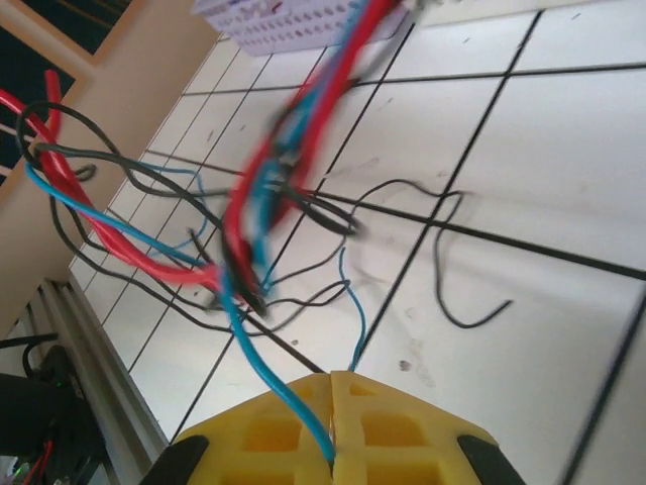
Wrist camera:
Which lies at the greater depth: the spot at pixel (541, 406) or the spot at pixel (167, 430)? the spot at pixel (167, 430)
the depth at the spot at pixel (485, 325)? 17.4 cm
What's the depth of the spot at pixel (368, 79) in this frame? 31.2 cm
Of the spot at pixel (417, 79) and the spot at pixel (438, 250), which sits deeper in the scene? the spot at pixel (417, 79)
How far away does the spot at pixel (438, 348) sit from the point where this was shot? 18.2 cm
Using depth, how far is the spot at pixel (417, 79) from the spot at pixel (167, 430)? 29.9 cm
